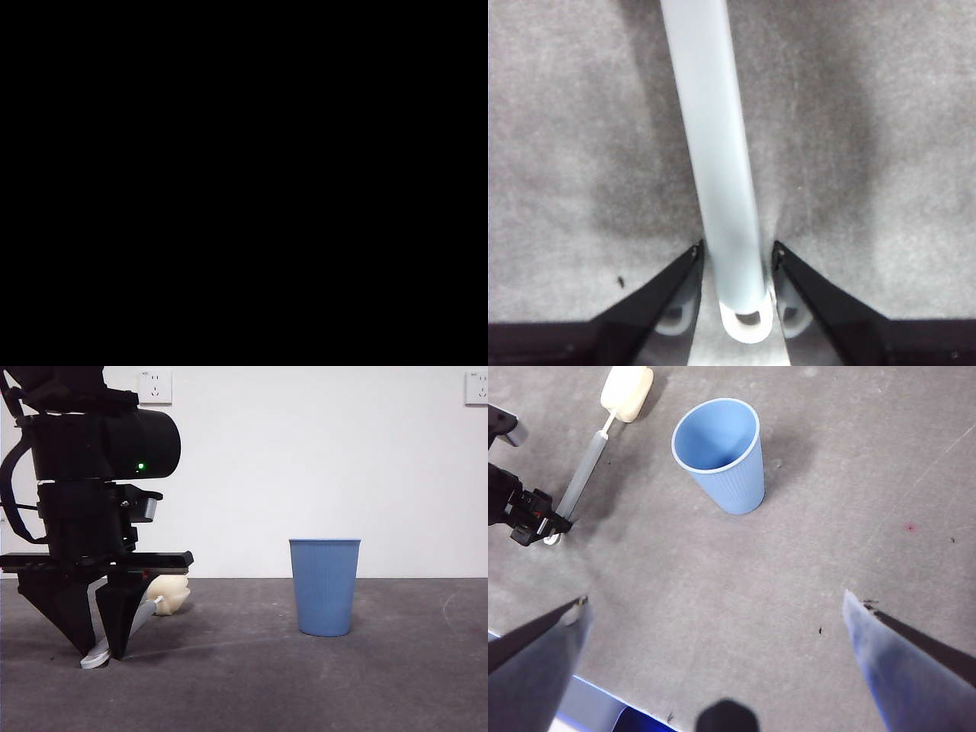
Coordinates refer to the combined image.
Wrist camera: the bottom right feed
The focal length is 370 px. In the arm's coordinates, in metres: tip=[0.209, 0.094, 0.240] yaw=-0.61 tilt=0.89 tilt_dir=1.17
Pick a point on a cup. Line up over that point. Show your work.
Cup: at (720, 456)
Where the gripper would land: (780, 684)
Gap right in the picture ≈ -0.043 m
Gap up in the picture ≈ 0.219 m
Picture right, in the arm's axes = (cos(yaw), sin(yaw)) = (cos(-0.61), sin(-0.61)) = (0.820, -0.573)
Picture up, in the arm's axes = (-sin(yaw), cos(yaw)) = (0.573, 0.820)
Move = gap right × picture right + gap up × picture up = -0.043 × (0.820, -0.573) + 0.219 × (0.573, 0.820) = (0.090, 0.204) m
Goal = tip + move = (0.209, 0.094) + (0.090, 0.204) = (0.299, 0.298) m
Distance to move = √(0.090² + 0.204²) = 0.223 m
Lined up before moving (within 0.02 m)? 0.223 ≥ 0.02, so no
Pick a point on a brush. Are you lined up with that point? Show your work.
Brush: at (588, 470)
Where the gripper would land: (780, 684)
Gap right in the picture ≈ -0.224 m
Gap up in the picture ≈ 0.254 m
Picture right, in the arm's axes = (cos(yaw), sin(yaw)) = (cos(-0.61), sin(-0.61)) = (0.820, -0.573)
Picture up, in the arm's axes = (-sin(yaw), cos(yaw)) = (0.573, 0.820)
Move = gap right × picture right + gap up × picture up = -0.224 × (0.820, -0.573) + 0.254 × (0.573, 0.820) = (-0.038, 0.337) m
Goal = tip + move = (0.209, 0.094) + (-0.038, 0.337) = (0.171, 0.431) m
Distance to move = √((-0.038)² + 0.337²) = 0.339 m
Lined up (within 0.02 m)? 0.339 ≥ 0.02, so no
